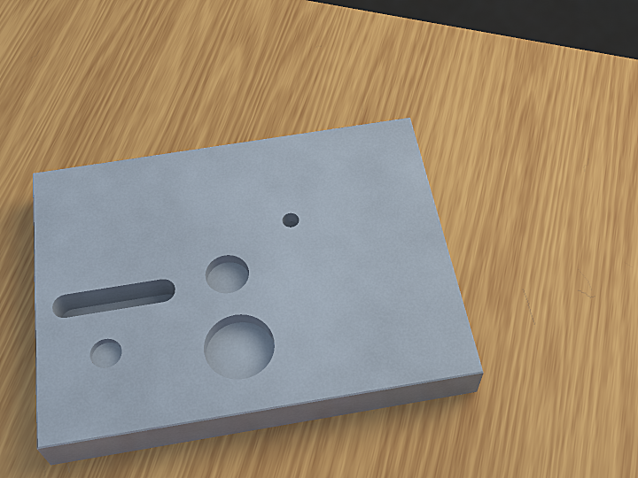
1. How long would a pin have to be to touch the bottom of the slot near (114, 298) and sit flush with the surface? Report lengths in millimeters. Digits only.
12
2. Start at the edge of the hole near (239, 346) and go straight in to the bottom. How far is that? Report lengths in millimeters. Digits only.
7
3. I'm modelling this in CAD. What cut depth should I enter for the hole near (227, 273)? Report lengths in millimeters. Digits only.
6
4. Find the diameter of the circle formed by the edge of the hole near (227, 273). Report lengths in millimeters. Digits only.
16
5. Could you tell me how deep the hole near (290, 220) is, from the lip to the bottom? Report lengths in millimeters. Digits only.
6
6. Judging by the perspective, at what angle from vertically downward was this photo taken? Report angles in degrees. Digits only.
31
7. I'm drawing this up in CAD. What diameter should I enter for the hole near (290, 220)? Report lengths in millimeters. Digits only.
7
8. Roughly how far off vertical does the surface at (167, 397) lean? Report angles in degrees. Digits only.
90
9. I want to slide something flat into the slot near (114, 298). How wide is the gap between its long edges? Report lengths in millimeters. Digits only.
10
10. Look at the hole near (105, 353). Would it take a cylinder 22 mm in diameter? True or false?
false
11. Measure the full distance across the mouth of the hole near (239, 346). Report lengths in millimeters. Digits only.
26
